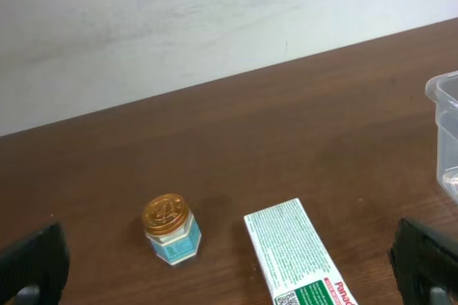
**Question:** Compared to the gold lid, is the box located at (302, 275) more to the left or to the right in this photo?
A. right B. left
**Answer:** A

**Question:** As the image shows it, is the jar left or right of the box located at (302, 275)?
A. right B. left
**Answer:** B

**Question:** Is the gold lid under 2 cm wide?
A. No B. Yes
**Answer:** A

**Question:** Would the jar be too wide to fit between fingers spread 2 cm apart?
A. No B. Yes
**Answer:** B

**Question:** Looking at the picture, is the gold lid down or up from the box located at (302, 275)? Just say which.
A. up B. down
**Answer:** A

